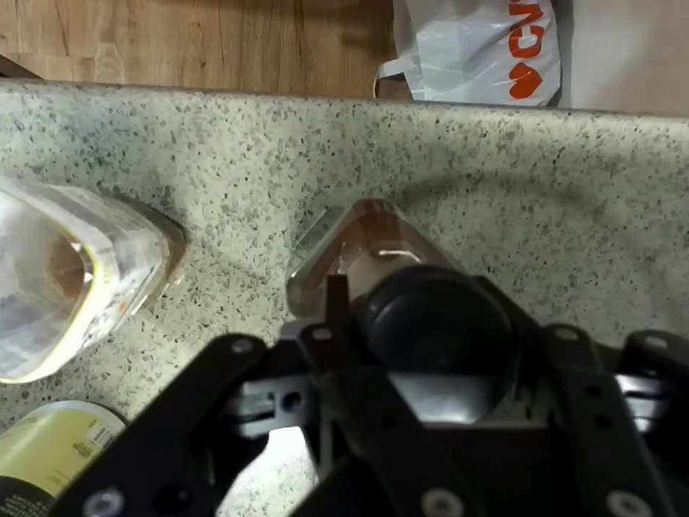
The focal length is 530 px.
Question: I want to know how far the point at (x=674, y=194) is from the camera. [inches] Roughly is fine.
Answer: 15 in.

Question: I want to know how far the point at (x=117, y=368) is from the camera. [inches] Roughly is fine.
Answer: 13 in.

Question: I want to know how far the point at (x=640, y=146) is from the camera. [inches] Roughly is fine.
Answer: 14 in.

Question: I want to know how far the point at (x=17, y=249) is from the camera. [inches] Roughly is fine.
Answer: 6 in.

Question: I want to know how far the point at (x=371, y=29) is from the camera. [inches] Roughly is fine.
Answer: 46 in.

